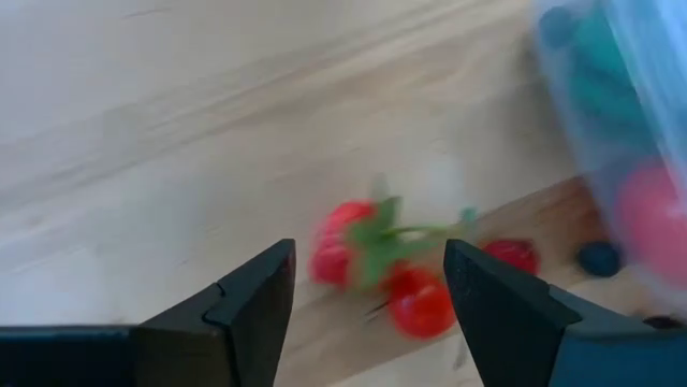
Q: Estimate how far the spot at pixel (432,238) lies from the spot at pixel (133,255) in the physical scene.
A: about 118 mm
Q: From where this photo was taken, how far away is the spot at pixel (136,80)?
A: about 131 mm
Q: Of the spot at pixel (624,71) and the spot at pixel (404,144), is the latter farther from the camera? Yes or no?
A: yes
Q: What's the camera depth reading for the spot at pixel (218,74)?
A: about 133 mm
Q: distance camera the spot at pixel (432,238)
A: about 143 mm
